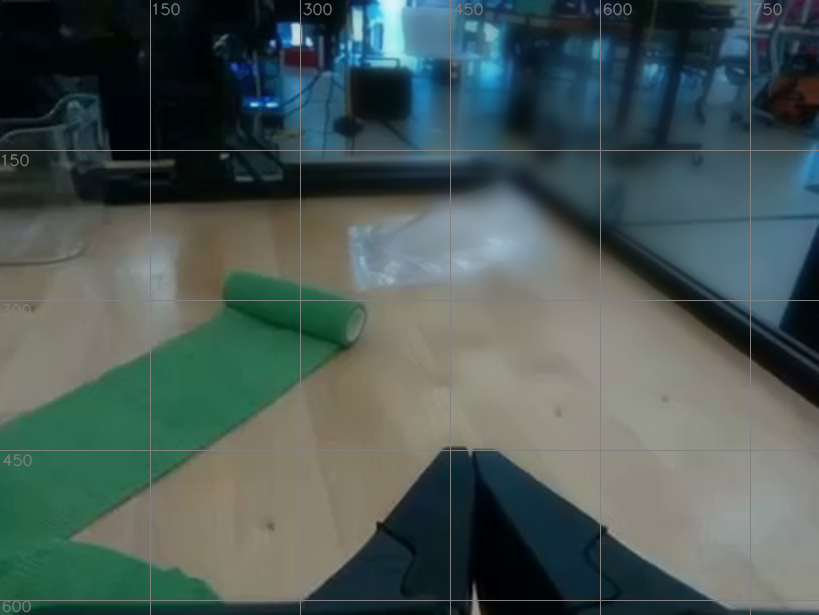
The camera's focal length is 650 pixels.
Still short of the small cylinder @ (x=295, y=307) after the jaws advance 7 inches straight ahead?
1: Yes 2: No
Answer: 1: Yes
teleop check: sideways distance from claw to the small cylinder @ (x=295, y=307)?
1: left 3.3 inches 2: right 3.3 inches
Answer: 1: left 3.3 inches
